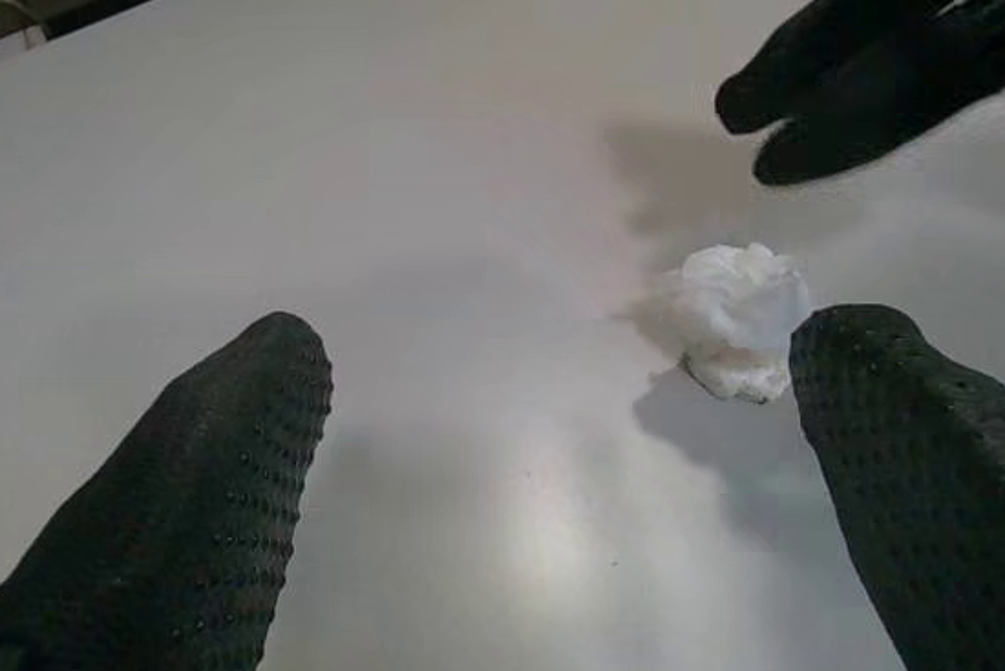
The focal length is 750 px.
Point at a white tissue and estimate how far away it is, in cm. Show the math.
Pixel: (735, 302)
Endpoints: (705, 249), (781, 391)
Apparent span = √((781 − 705)² + (391 − 249)²) = 161 px
Real span ≈ 5.3 cm
Distance from the camera = focal length × real span ÷ apparent span = 750 × 5.3 ÷ 161 = 24.7 cm
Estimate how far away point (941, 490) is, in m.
0.069
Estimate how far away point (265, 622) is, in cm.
7.8
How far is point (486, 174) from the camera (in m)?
0.353
